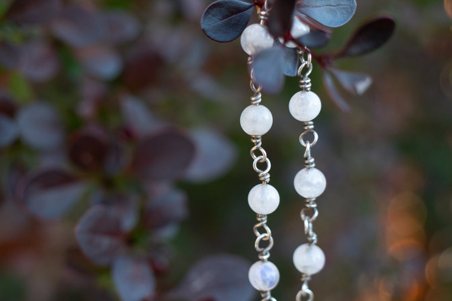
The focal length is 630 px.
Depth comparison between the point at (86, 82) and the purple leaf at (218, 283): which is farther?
the point at (86, 82)
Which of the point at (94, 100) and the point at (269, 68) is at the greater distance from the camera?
the point at (94, 100)
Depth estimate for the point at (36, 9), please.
about 16.2 centimeters
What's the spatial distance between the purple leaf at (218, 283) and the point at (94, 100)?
about 6.8 centimeters
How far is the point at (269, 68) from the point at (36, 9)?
about 7.3 centimeters
